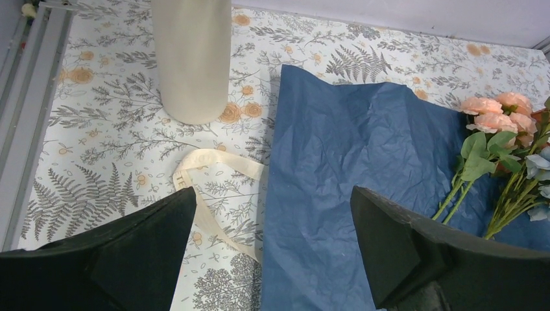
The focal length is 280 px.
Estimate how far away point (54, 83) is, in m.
0.399
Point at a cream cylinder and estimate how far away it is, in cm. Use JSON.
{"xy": [191, 22], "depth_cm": 26.0}
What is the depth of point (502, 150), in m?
0.484
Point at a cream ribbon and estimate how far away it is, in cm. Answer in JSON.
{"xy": [201, 157], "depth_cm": 38.3}
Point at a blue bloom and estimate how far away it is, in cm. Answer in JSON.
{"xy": [537, 161], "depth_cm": 46.9}
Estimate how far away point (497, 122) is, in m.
0.492
